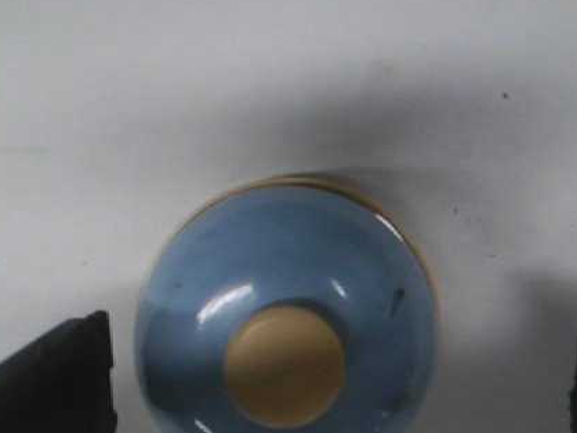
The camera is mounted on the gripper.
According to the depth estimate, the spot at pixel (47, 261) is 6.2 in from the camera.
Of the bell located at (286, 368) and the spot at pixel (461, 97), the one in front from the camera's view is the bell located at (286, 368).
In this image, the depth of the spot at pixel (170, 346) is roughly 4.8 in.
